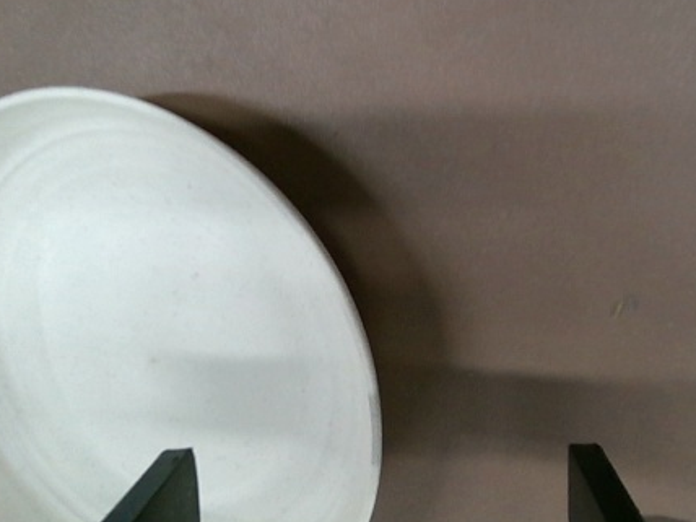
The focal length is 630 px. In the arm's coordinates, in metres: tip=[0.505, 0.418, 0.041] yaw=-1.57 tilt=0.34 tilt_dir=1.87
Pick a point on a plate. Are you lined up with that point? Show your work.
Plate: pixel (119, 298)
Going straight down, the gripper lands at: (432, 387)
Error right in the image ≈ -0.120 m
Error up in the image ≈ 0.020 m
Image right, in the arm's axes = (cos(yaw), sin(yaw)) = (cos(-1.57), sin(-1.57)) = (0.001, -1.000)
Image up, in the arm's axes = (-sin(yaw), cos(yaw)) = (1.000, 0.001)
Move = error right · image right + error up · image up = -0.120 · (0.001, -1.000) + 0.020 · (1.000, 0.001) = (0.020, 0.120) m
Target = tip + move = (0.505, 0.418) + (0.020, 0.120) = (0.525, 0.538) m
Distance to move = √(0.020² + 0.120²) = 0.122 m
Lined up (within 0.02 m)? 0.122 ≥ 0.02, so no
